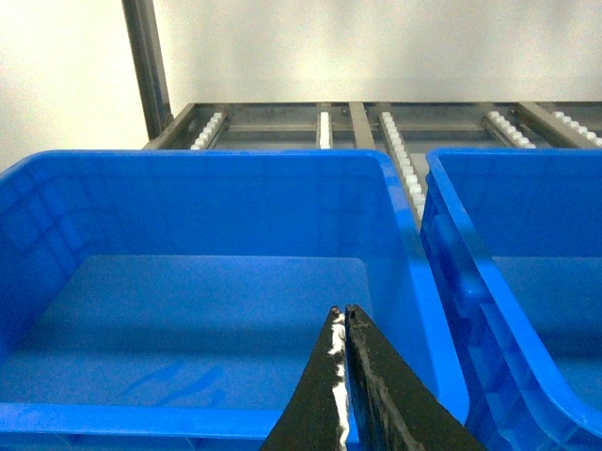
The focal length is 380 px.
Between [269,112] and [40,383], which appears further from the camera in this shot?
[269,112]

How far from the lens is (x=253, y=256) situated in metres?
0.52

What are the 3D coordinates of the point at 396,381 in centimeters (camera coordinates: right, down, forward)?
(1.6, 2.8, 7.2)

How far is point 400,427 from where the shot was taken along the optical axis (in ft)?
0.21

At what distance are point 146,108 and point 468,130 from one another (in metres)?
0.83

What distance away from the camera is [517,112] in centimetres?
101.7

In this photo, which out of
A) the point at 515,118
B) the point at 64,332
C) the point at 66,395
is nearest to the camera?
the point at 66,395

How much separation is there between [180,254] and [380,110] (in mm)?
721

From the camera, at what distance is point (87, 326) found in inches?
17.30

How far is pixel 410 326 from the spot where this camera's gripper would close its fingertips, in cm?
18.5

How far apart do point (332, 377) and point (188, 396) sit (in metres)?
0.35

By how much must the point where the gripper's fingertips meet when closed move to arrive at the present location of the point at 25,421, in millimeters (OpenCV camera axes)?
(-152, 72, 88)

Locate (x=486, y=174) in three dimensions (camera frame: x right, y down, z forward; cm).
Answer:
(20.3, -6.8, 44.2)

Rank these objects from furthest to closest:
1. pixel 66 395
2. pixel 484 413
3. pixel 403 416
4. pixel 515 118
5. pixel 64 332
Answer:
pixel 515 118 > pixel 64 332 > pixel 66 395 > pixel 484 413 > pixel 403 416

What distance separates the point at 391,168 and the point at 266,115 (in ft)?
2.38

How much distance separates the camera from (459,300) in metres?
0.29

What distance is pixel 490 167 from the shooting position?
43.8 cm

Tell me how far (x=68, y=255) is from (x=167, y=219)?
14.0 cm

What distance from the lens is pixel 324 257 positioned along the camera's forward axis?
1.710 feet

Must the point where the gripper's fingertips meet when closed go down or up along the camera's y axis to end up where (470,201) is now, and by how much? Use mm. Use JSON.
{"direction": "up", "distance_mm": 61}

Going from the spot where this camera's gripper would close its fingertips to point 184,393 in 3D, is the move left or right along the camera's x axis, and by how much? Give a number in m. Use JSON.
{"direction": "left", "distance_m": 0.136}

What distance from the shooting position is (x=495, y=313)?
248 mm

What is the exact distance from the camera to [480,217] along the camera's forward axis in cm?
47.8

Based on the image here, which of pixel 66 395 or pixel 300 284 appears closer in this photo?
pixel 66 395

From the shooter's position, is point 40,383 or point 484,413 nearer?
point 484,413

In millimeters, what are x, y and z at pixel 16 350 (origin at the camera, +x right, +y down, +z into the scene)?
(-326, 131, 412)

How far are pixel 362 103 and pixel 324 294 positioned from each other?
705 mm
